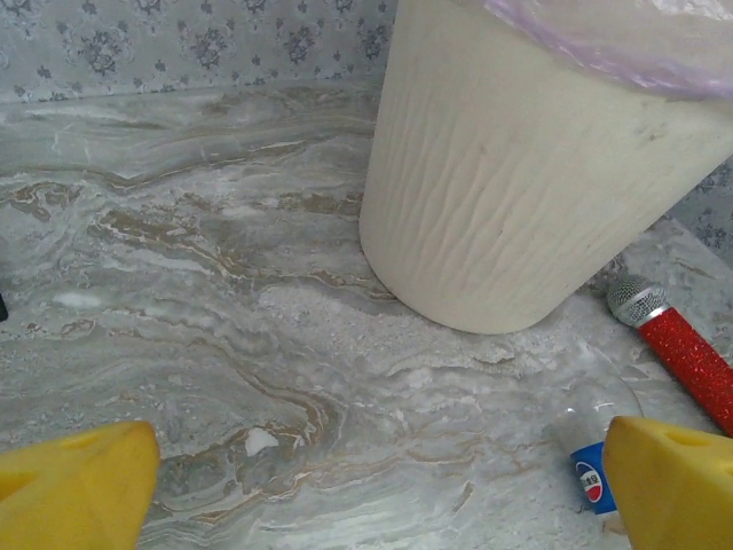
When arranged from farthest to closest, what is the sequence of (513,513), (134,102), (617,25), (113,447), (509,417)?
(134,102), (509,417), (513,513), (617,25), (113,447)

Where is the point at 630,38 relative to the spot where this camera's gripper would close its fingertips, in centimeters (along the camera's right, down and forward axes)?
(10.5, -13.2, 8.9)

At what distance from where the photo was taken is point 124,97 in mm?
497

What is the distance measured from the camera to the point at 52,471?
2.73 inches

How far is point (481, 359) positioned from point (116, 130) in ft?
1.416

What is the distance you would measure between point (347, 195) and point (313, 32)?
259 millimetres

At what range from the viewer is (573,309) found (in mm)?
446

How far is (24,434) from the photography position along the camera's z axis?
28.1 centimetres

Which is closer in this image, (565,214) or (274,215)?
(565,214)

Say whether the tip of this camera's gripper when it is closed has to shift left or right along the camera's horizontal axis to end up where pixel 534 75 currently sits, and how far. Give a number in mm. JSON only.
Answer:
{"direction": "right", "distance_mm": 76}

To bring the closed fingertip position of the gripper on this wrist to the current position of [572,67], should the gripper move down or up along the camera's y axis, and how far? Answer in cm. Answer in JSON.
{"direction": "up", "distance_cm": 12.9}

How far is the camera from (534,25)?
0.648 feet

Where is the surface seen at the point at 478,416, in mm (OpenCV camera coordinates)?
(84, 111, 354)

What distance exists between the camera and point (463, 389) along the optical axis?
0.366m

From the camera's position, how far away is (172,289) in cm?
36.5

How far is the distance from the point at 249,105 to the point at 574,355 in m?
0.452

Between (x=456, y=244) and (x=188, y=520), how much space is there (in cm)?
24.6

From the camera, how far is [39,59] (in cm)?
46.1

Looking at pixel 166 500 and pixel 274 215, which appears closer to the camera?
pixel 166 500

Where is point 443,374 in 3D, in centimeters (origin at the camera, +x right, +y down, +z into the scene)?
(5.9, 8.1, 37.1)

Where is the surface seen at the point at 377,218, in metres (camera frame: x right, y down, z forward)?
(0.004, -0.048, 0.379)

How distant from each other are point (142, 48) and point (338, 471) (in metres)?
0.495

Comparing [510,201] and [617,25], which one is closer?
[617,25]

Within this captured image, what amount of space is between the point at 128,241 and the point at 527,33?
34.3 cm

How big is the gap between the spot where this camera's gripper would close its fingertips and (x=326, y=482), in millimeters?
236

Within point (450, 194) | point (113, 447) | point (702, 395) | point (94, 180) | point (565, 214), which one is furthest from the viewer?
point (94, 180)

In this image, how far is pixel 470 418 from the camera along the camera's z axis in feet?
1.154
